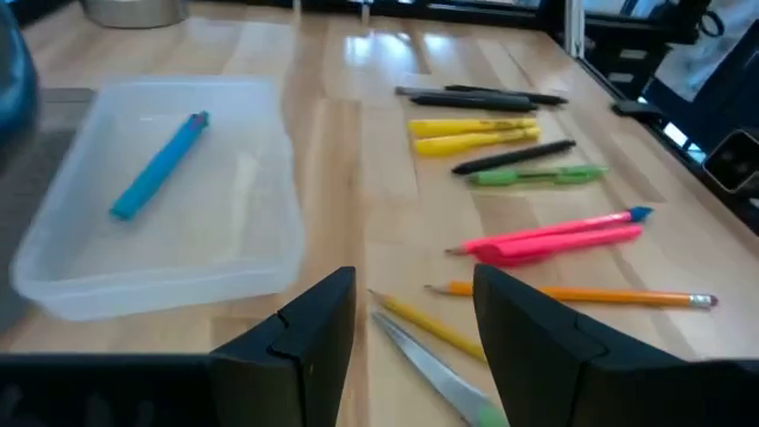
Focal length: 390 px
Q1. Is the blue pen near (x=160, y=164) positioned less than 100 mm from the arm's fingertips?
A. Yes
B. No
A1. B

